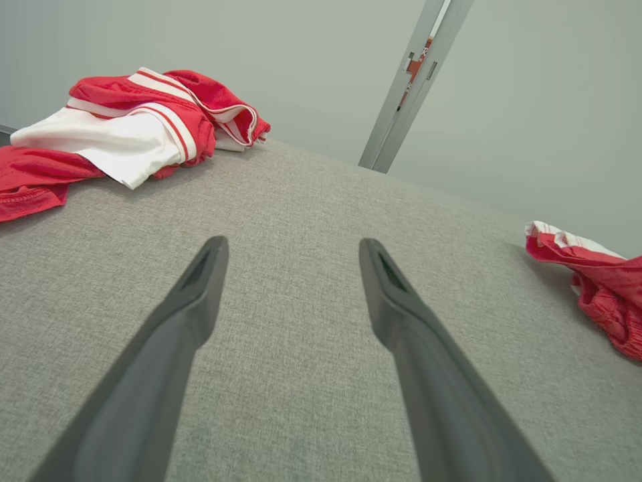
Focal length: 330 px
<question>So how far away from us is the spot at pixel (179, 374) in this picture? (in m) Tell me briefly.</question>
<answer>The camera is 0.069 m from the spot at pixel (179, 374).</answer>
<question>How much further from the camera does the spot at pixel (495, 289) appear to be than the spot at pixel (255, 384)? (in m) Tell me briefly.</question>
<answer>Around 0.134 m, I think.</answer>
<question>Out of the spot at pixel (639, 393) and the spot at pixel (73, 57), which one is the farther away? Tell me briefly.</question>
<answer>The more distant is the spot at pixel (73, 57).</answer>
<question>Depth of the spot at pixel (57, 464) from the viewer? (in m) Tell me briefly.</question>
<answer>0.045 m.</answer>
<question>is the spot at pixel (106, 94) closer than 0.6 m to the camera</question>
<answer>Yes</answer>
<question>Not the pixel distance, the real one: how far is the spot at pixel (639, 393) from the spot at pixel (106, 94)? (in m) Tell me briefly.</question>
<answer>They're about 0.506 m apart.</answer>
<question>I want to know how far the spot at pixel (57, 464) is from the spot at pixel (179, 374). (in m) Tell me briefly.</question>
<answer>It's about 0.026 m.</answer>
